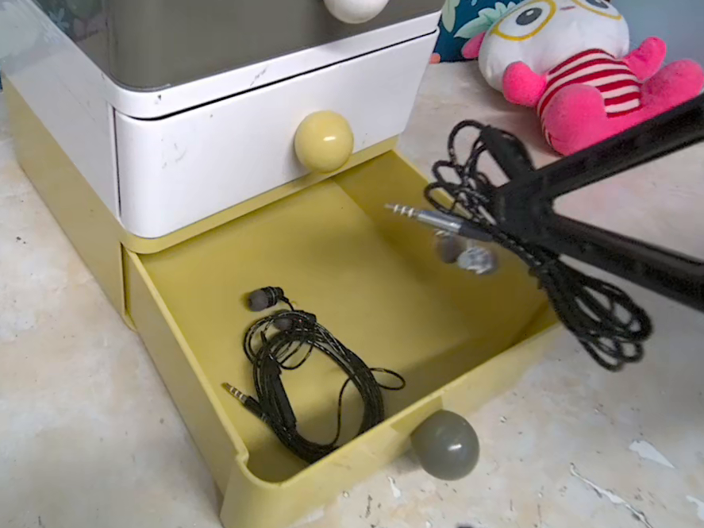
Q1. In this picture, how far from the camera is the spot at (62,466)?
A1. Seen from the camera, the spot at (62,466) lies at a depth of 228 millimeters.

Q2. In this picture, how far from the camera is the spot at (573,435)?
A2. Seen from the camera, the spot at (573,435) lies at a depth of 330 millimeters.

Q3. In this picture, how far from the camera is the spot at (194,483)?
A3. Seen from the camera, the spot at (194,483) lies at a depth of 245 millimeters.

Q4. In this picture, how far from the camera is the spot at (173,149)?
A4. Seen from the camera, the spot at (173,149) lies at a depth of 214 millimeters.

Q5. In this picture, how far from the camera is the spot at (68,242)?
A5. Seen from the camera, the spot at (68,242) lies at a depth of 318 millimeters.

Q6. In this picture, how far from the camera is the spot at (552,257)?
A6. Seen from the camera, the spot at (552,257) lies at a depth of 198 millimeters.

Q7. Give the depth of the spot at (55,13) relative to the camera.
A7. Measured from the camera, the spot at (55,13) is 210 millimeters away.

